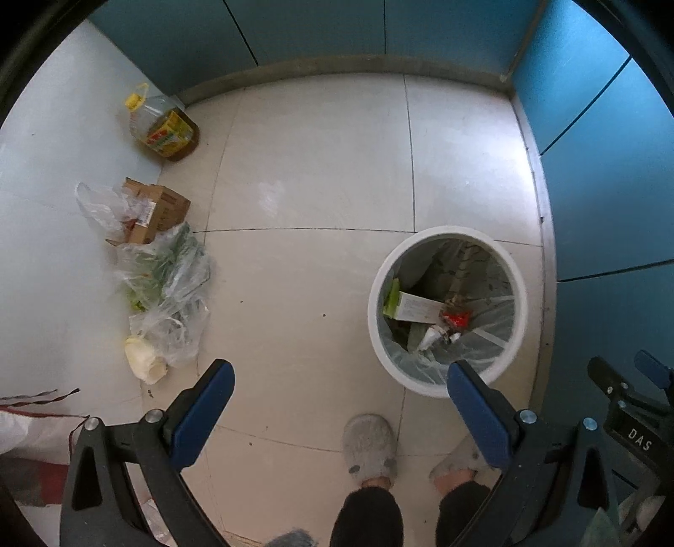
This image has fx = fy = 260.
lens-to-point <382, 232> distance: 24.1 inches
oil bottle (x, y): <169, 130>
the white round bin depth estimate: 14.1 inches
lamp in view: No
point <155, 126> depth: 21.3 inches
